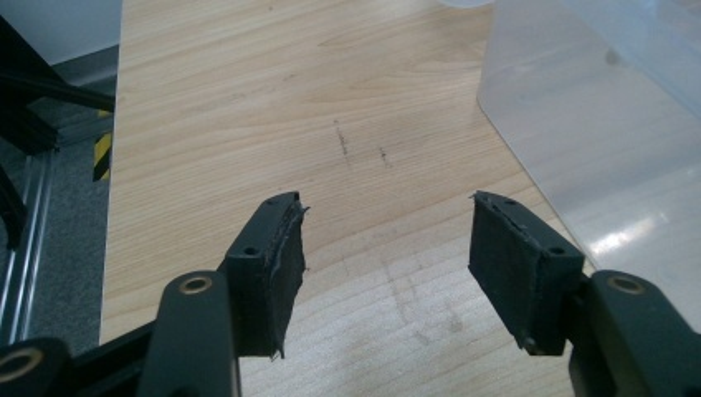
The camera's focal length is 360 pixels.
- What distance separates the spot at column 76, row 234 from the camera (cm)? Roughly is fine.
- about 95 cm
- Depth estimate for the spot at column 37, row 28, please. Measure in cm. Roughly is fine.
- about 113 cm
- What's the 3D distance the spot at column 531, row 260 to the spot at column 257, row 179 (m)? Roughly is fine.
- about 0.17 m
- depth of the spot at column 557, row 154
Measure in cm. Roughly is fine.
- about 17 cm
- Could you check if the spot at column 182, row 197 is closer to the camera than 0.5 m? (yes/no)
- yes
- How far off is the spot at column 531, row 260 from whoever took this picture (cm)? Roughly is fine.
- about 7 cm
